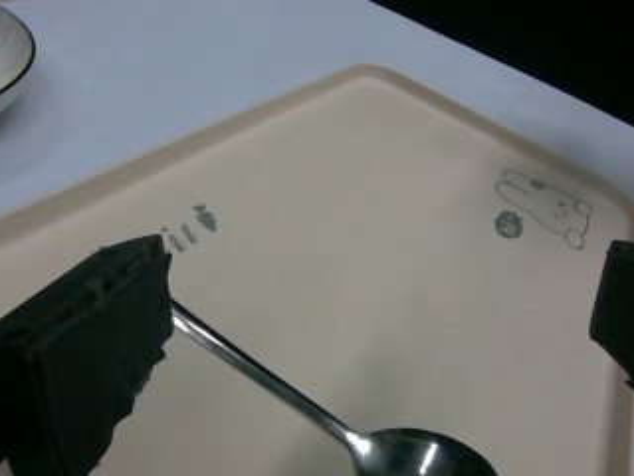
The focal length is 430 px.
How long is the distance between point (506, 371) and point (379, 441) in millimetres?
76

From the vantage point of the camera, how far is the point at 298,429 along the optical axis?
0.158 meters

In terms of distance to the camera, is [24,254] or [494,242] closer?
[24,254]

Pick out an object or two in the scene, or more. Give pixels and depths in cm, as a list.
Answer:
- tray (365, 199): 26.5 cm
- spoon (266, 381): 16.9 cm

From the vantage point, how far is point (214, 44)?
1.230 feet

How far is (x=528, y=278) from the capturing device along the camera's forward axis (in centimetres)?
24.6

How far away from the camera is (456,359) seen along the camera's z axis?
19.5cm

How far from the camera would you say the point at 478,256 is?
0.250 m

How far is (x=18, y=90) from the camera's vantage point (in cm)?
22.6

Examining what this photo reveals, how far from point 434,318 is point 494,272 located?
0.059m

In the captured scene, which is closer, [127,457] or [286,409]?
[127,457]

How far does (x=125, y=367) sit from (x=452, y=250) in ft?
0.682

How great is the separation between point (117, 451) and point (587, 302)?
0.247 meters

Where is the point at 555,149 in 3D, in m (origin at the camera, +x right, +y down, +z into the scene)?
(0.222, -0.082, 0.385)

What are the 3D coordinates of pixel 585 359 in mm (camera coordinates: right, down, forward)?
(138, 63, 212)

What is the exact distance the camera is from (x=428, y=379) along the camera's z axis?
0.607 feet

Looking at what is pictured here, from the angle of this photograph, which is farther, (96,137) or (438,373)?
(96,137)

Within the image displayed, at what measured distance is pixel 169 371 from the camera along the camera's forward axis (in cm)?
16.3
